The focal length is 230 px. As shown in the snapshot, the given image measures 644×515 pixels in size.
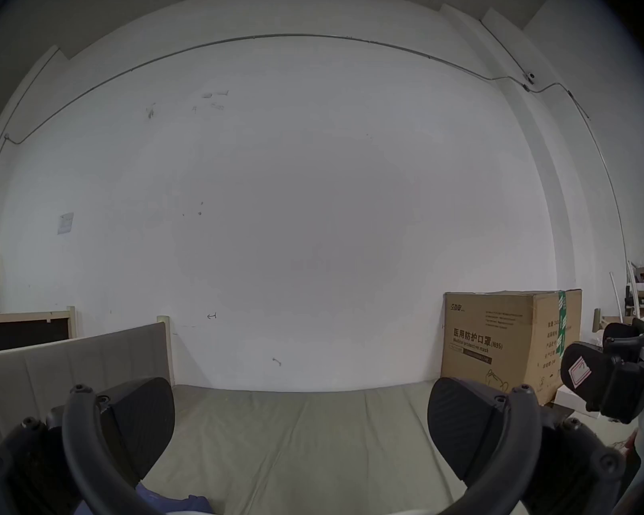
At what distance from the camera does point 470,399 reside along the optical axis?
58 mm

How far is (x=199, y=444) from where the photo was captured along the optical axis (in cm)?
49.3

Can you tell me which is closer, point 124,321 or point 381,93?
point 124,321

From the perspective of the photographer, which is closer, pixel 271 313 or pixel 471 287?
pixel 271 313

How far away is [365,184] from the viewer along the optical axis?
3.919 ft

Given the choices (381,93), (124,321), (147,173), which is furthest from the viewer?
(381,93)

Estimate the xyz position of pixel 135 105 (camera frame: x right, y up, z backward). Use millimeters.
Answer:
(-1434, 1271, -1125)

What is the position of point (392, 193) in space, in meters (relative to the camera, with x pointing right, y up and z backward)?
(0.395, 0.358, -1.203)

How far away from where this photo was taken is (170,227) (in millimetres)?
1059

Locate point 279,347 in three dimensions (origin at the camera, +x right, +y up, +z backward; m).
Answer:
(-0.202, -0.443, -1.047)

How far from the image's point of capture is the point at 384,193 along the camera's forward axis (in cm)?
119.9

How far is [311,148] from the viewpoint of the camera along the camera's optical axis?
47.01 inches

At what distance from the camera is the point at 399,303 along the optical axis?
3.733 ft

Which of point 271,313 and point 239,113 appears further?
point 239,113

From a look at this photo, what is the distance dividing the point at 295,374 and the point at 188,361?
0.578 metres

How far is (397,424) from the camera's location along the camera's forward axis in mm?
680

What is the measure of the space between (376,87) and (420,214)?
37.78 inches

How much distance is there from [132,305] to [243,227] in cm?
80.7

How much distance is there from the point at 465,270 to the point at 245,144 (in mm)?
1475

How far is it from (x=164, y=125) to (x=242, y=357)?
1565mm

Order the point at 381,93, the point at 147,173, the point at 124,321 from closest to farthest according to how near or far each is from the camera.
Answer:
the point at 124,321 < the point at 147,173 < the point at 381,93

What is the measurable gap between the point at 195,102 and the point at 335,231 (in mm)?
1320

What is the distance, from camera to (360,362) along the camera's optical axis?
107.7 cm
